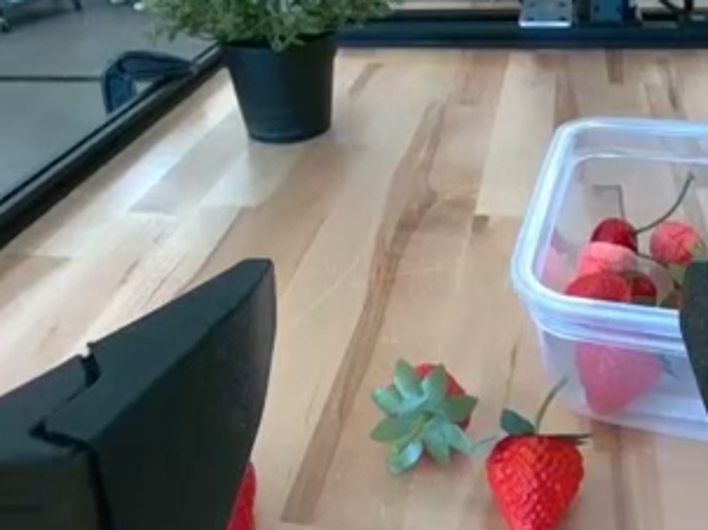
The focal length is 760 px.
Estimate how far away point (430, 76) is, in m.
0.639
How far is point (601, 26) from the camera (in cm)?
69.0
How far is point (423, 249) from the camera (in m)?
0.418
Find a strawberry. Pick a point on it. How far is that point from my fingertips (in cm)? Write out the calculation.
Where the fingertips would meet: at (482, 293), depth ~ 11.0 cm
Strawberry: at (533, 467), depth ~ 25.5 cm
Ahead = object depth - fingertip depth = 25.5 - 11.0 = 14.5 cm
Right of the fingertips ~ 3.1 cm
Down from the fingertips ~ 8.4 cm
Straight-line distance = sqrt(ahead**2 + right**2 + down**2) = sqrt(14.5**2 + 3.1**2 + 8.4**2) = 17.0 cm
